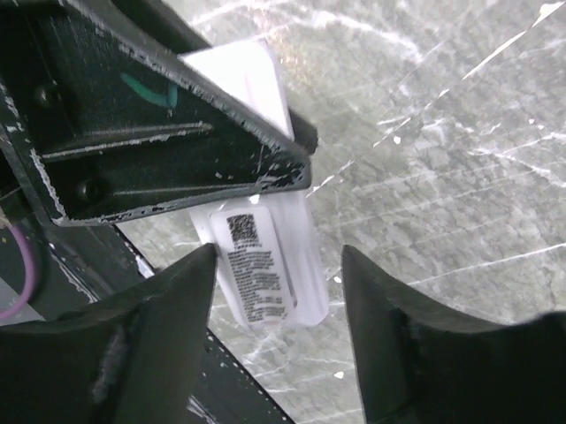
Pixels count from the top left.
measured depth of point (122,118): 106 millimeters
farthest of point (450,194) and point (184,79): point (450,194)
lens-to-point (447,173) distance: 319 millimeters
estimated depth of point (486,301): 346 millimeters
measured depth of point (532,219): 328 millimeters
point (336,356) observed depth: 357 millimeters
